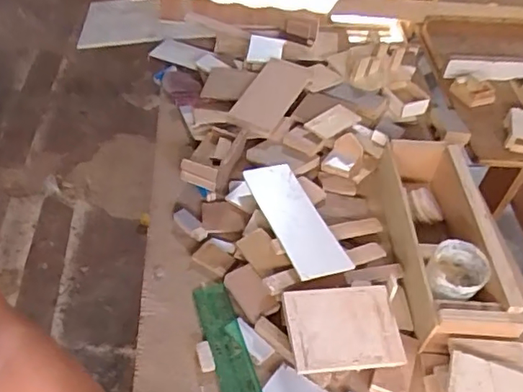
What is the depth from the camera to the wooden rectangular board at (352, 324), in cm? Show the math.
Edges: (286, 329), (399, 329)
Physical size parallel to the image plane ≈ 13.5 cm
Size in the image = 399 − 286 = 113 px
Focal length ≈ 530 px
Depth = focal length × physical size ÷ size in the image = 530 × 13.5 ÷ 113 = 63.3 cm
